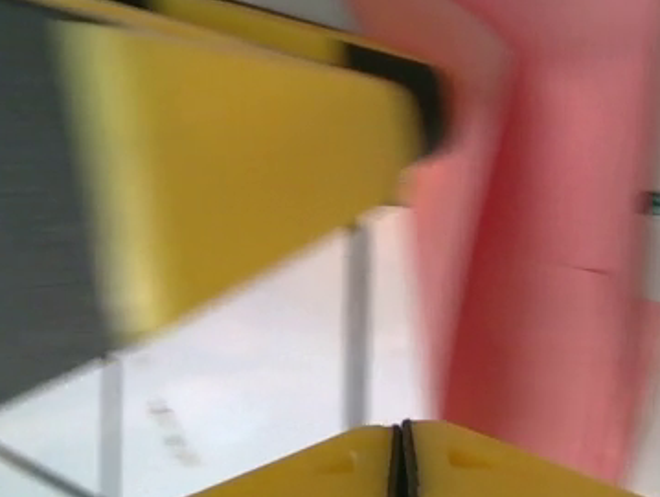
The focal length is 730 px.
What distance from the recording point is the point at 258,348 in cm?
18.6

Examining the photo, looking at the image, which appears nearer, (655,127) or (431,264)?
(655,127)

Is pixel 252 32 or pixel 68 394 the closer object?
pixel 252 32

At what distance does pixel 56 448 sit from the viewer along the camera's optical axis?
0.258 m

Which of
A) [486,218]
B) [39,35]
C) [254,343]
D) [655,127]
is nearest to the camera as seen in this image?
[39,35]

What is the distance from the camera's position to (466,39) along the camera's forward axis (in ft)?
0.458

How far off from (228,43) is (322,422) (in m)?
0.107

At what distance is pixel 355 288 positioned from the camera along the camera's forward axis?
16.3 cm

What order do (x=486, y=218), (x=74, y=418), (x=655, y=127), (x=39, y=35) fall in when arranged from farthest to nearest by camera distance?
(x=74, y=418)
(x=486, y=218)
(x=655, y=127)
(x=39, y=35)

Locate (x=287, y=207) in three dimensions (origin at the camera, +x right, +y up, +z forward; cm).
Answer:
(-0.5, 0.5, 8.5)

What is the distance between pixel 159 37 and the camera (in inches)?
2.94

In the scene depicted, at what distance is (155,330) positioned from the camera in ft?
0.263

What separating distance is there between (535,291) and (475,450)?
58mm

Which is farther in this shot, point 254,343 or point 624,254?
point 254,343

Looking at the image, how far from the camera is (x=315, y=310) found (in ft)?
0.562

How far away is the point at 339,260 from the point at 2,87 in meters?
0.099

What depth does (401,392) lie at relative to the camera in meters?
0.156

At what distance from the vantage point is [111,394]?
0.763 ft

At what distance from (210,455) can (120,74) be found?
0.147m

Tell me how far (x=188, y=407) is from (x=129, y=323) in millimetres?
132

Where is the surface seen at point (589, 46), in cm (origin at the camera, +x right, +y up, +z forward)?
(4.6, 3.5, 12.3)

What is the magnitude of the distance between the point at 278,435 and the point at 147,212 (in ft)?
0.382

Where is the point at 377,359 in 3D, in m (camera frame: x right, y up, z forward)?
(0.011, -0.024, 0.159)
